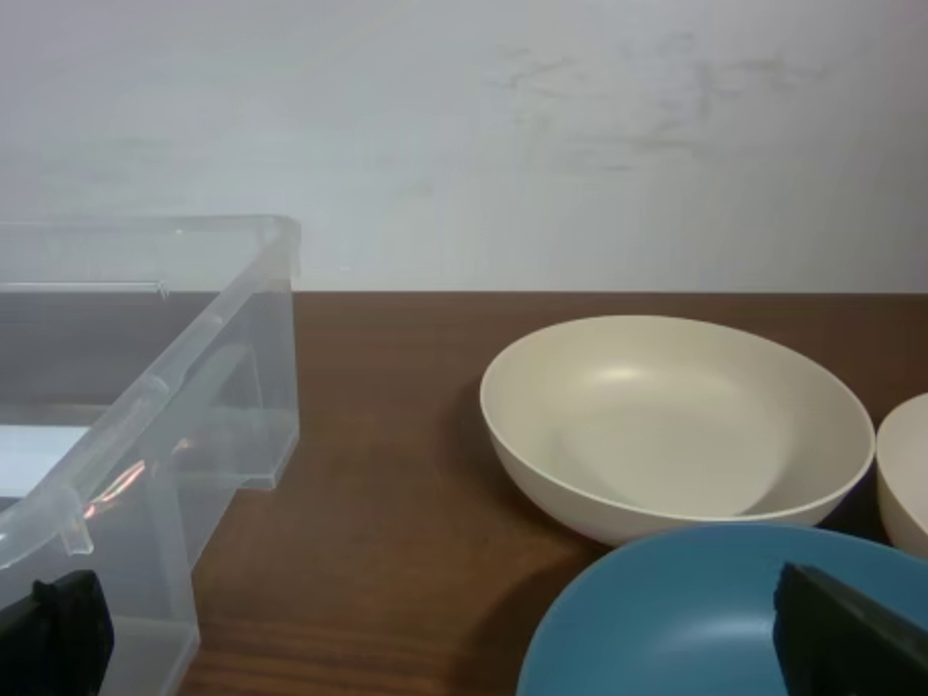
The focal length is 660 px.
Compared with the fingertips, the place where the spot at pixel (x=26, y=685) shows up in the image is lower.
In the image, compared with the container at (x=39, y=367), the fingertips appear lower.
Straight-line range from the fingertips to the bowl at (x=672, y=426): 35.1 centimeters.
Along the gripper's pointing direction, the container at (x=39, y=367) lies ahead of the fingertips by 33.0 centimeters.
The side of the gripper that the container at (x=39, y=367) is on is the left.
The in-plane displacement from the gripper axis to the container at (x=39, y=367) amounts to 26.4 centimeters left and 11.6 centimeters down.
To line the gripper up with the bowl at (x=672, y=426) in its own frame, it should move 15.2 centimeters right and 13.5 centimeters down.
